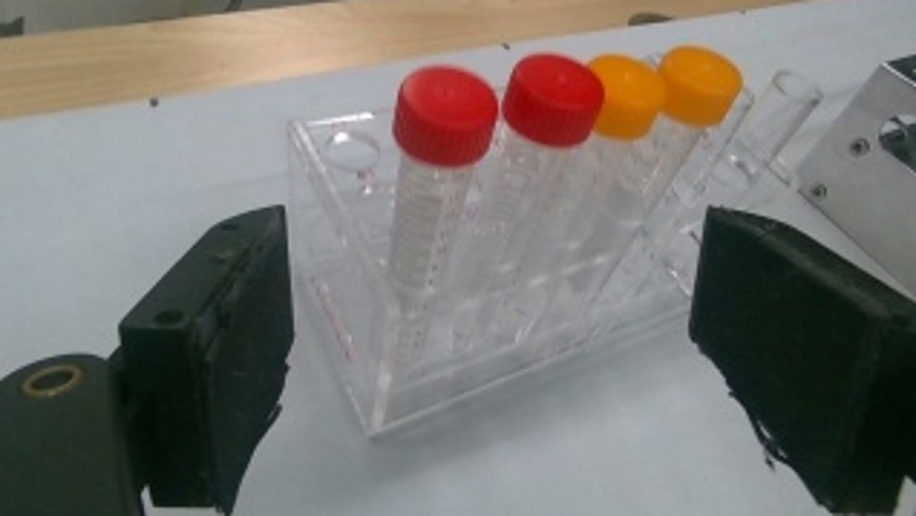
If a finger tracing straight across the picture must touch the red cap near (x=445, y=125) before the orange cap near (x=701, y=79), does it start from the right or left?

Left

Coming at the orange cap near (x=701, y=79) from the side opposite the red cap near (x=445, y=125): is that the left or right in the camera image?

Right

